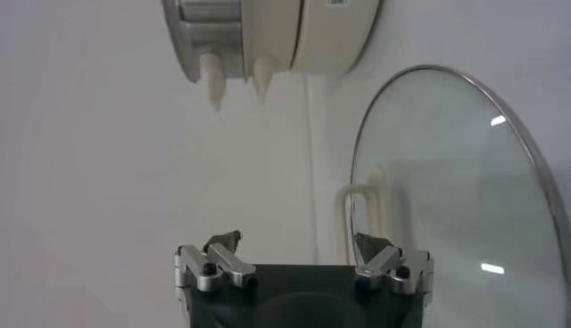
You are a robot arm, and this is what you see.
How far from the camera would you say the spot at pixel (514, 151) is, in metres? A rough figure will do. Roughly 0.17 metres from the viewpoint.
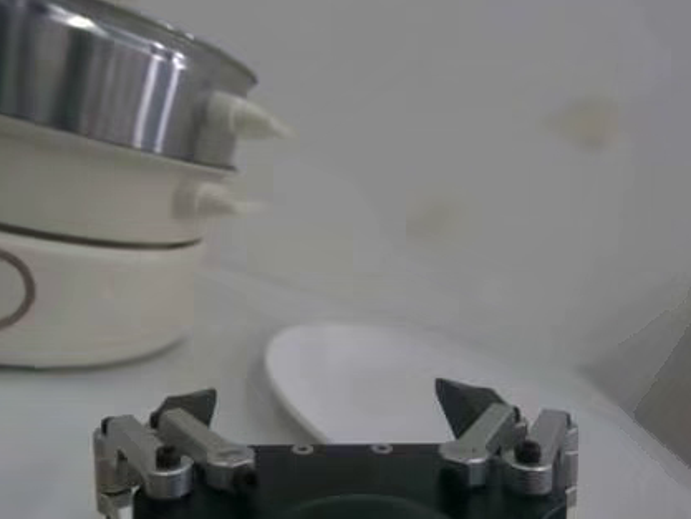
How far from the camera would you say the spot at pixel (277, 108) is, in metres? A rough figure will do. Roughly 0.74 metres from the viewpoint.
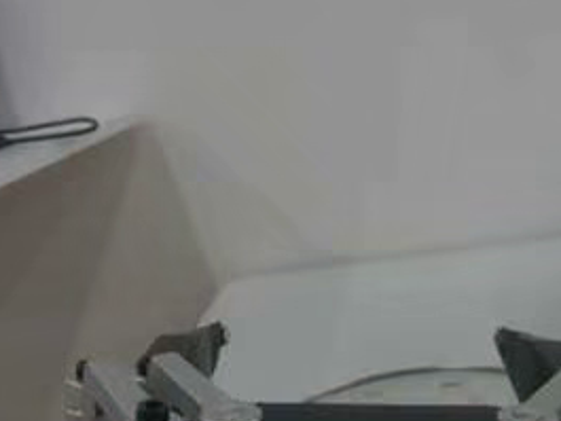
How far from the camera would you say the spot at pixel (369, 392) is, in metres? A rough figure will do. Roughly 0.51 metres from the viewpoint.
